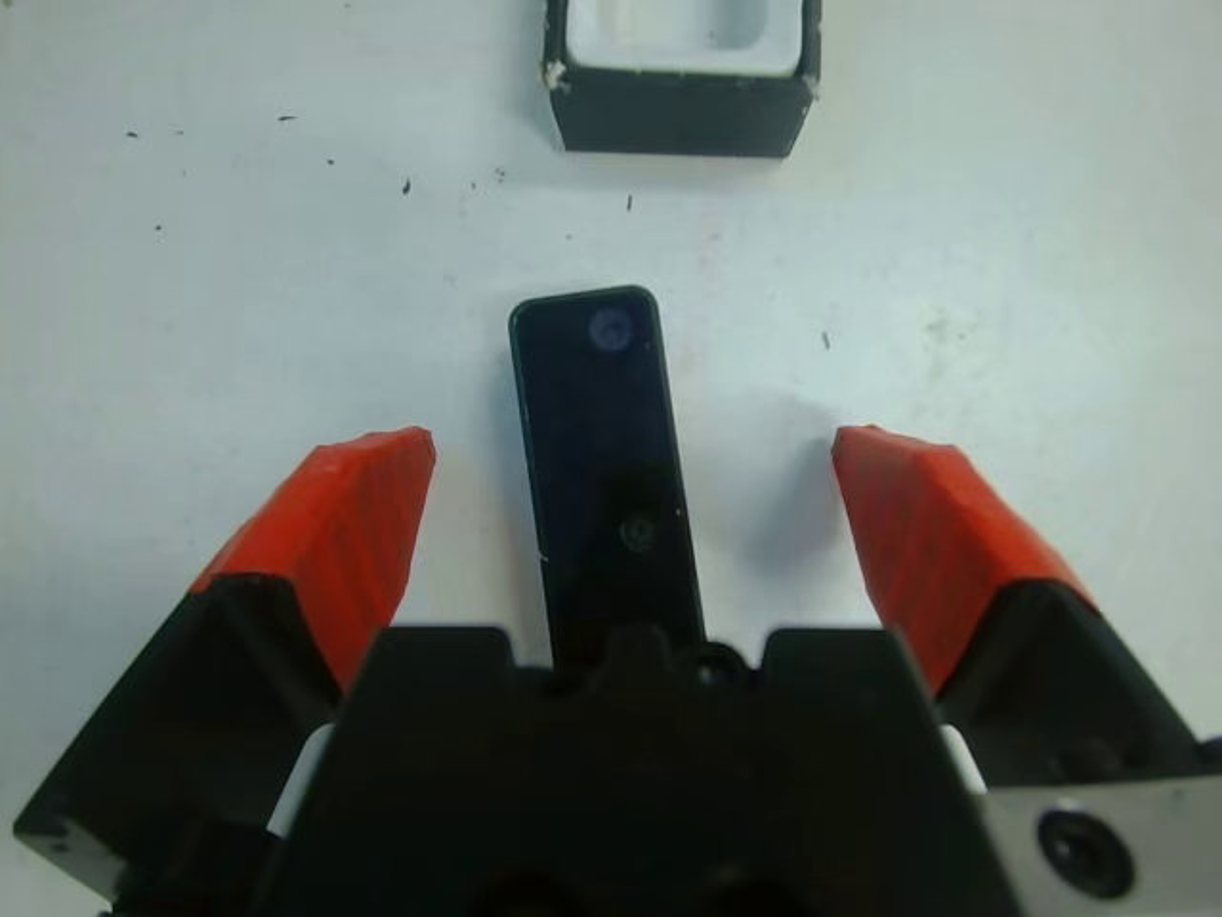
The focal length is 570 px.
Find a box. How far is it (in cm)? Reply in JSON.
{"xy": [682, 73], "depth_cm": 9.8}
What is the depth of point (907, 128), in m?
0.120
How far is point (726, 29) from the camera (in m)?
0.118
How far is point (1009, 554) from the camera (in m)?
0.074
